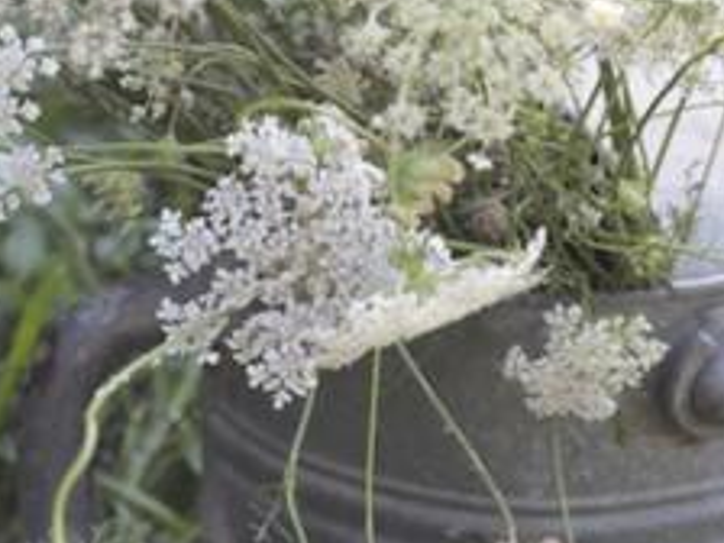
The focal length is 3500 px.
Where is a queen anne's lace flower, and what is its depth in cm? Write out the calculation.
Pixel: (279, 253)
Opposite edges: (208, 363), (344, 121)
Span in the image = √((344 − 208)² + (363 − 121)²) = 278 px
Real span ≈ 7.3 cm
Depth = focal length × real span / span in the image = 3500 × 7.3 / 278 = 91.9 cm
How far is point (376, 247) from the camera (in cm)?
91.1
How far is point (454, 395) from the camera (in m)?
1.059
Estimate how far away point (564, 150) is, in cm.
100.8
